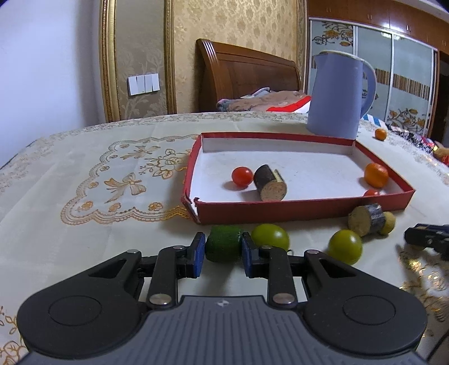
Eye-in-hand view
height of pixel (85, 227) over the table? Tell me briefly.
Its height is 0.000 metres.

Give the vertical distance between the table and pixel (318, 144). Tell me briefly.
Its height is 0.021 metres.

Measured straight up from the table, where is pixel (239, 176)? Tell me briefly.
It's 0.018 metres up.

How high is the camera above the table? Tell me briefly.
It's 0.149 metres up.

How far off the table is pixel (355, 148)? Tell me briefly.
It's 0.023 metres up.

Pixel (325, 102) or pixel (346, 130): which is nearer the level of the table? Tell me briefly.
Pixel (346, 130) is lower.

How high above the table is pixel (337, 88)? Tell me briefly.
Its height is 0.131 metres.

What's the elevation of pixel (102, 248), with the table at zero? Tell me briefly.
Its height is 0.000 metres.

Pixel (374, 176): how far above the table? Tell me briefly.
Its height is 0.022 metres.

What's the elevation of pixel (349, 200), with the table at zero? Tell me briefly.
Its height is 0.029 metres.

